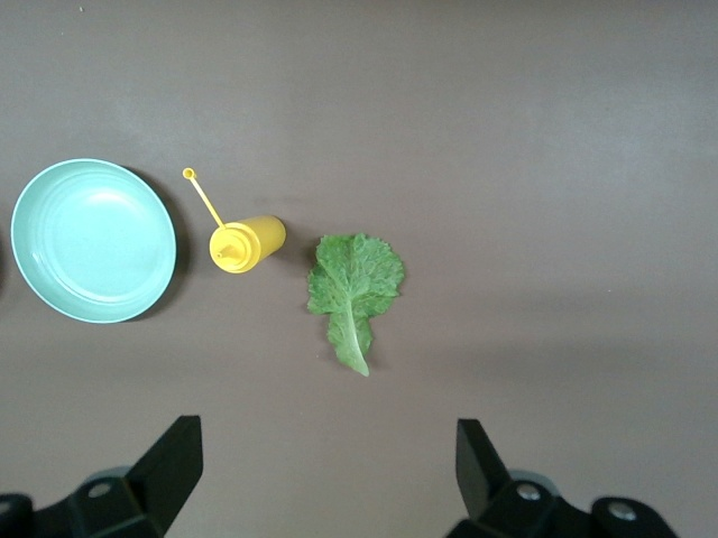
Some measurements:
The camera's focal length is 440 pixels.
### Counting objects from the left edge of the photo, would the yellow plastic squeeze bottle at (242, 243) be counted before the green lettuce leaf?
Yes.

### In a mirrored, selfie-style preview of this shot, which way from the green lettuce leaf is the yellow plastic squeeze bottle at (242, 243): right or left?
Right.

